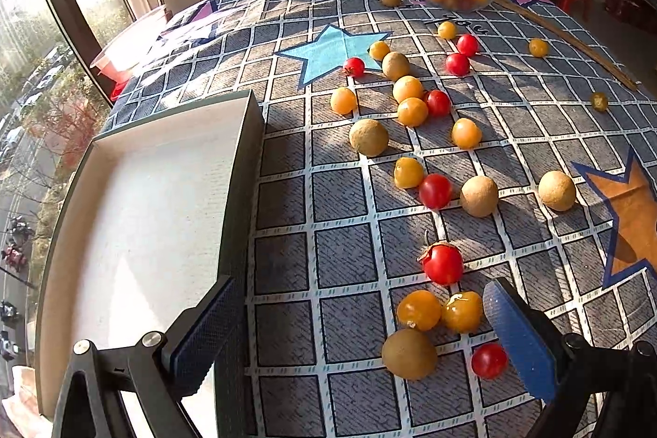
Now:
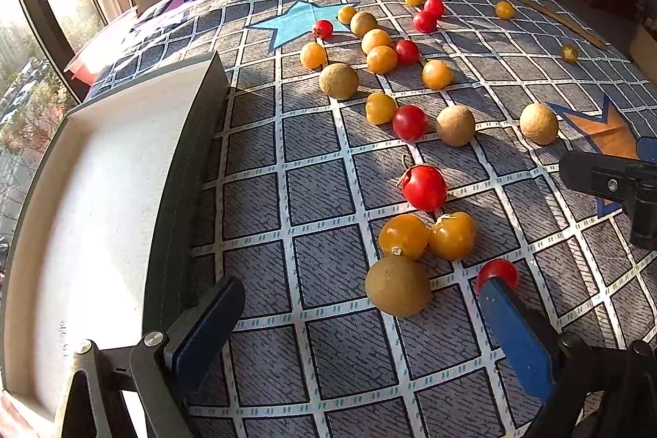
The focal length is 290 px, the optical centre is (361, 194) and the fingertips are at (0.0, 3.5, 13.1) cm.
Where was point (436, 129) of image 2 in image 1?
[460, 197]
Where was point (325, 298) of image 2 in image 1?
[346, 356]
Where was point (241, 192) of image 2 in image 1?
[271, 248]
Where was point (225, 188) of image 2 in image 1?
[257, 243]
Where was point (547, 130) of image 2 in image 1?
[563, 200]
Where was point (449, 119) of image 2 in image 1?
[473, 190]
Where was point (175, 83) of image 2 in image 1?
[205, 119]
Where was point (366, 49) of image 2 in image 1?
[398, 98]
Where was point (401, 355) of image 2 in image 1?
[406, 406]
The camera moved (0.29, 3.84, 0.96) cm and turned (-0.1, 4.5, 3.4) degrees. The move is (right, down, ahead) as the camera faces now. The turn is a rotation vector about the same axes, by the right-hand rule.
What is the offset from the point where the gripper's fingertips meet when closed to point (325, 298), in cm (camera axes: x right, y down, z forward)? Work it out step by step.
In image 1: (346, 356)
Lens distortion: too large to triangulate
Depth by eye ~ 12.6 cm
Right of the camera ~ -1.6 cm
Down from the camera ~ 4.8 cm
From the fingertips = (right, down, depth) - fingertips = (-1.6, 4.8, 12.6) - (0.0, 3.5, 13.1) = (-1.6, 1.3, -0.5) cm
Between the fingers? maybe
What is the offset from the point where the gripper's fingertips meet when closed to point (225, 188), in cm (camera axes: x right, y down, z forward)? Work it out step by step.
In image 1: (257, 243)
Lens distortion: small
Without the rotation = (257, 243) rotated by (0.1, -4.5, -3.4) degrees = (234, 251)
Shift in y = 251 - 188 = 63 px
Pixels from centre = 251 - 194 = 57 px
Depth = (focal length * move down - pixels from centre * move ahead) / shift = (290 * 3.84 - 57 * 0.96) / 63 = (1113.6 - 54.72) / 63 = 1058.88 / 63 = 16.8 cm
Right of the camera ~ -8.6 cm
Down from the camera ~ -0.4 cm
From the fingertips = (right, down, depth) - fingertips = (-8.6, -0.4, 16.8) - (0.0, 3.5, 13.1) = (-8.6, -3.9, 3.7) cm
Between the fingers? no
